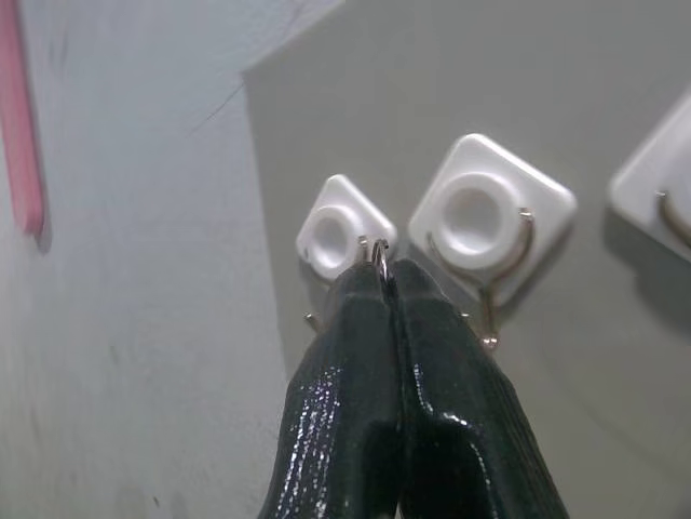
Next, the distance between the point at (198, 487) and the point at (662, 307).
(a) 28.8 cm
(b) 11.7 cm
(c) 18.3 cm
a
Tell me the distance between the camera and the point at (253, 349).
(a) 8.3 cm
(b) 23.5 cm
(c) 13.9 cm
b
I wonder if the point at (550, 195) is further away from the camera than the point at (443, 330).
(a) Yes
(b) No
a
